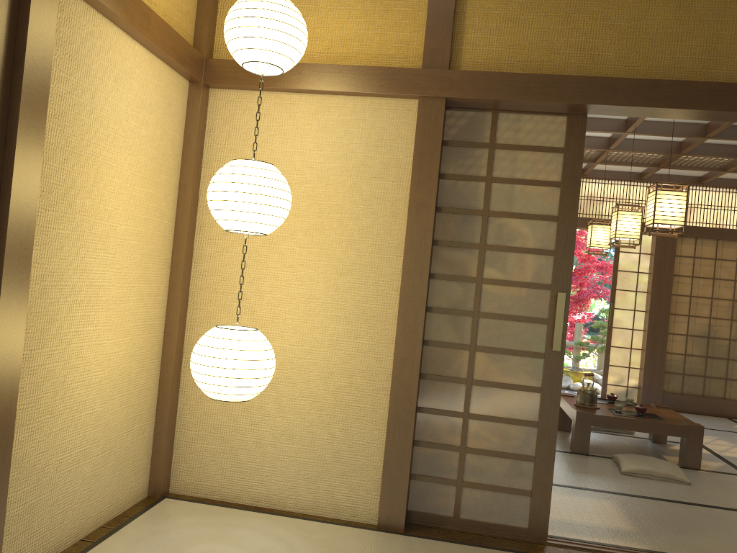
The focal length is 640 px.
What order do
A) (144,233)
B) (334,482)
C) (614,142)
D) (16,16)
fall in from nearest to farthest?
(16,16) → (144,233) → (334,482) → (614,142)

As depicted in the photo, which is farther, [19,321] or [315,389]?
[315,389]

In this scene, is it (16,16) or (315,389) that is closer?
(16,16)

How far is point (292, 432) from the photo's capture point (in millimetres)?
3398

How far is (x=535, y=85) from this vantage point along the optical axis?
319 centimetres

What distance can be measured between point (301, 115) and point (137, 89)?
868mm

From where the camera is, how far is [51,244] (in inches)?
95.5

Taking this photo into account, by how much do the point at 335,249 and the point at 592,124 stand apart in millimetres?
3829

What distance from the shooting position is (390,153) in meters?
3.36

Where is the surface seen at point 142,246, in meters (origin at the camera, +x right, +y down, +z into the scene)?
(-1.10, -0.15, 3.11)

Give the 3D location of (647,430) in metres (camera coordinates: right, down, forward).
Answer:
(2.28, 1.25, 5.21)

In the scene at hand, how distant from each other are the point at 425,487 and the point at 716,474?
2.96 meters

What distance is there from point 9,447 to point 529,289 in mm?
2444

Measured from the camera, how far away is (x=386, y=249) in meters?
3.35

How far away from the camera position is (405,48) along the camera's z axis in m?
3.36

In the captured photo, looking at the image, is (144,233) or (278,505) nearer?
(144,233)

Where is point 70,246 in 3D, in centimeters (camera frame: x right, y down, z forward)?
(-119, -12, 255)

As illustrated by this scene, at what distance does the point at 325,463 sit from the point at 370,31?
2.30m

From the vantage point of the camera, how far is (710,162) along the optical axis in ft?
23.3

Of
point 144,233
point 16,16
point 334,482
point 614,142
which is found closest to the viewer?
point 16,16

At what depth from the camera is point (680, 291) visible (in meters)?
8.17

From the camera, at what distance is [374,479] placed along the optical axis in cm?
333

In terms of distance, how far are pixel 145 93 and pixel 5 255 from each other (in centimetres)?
119
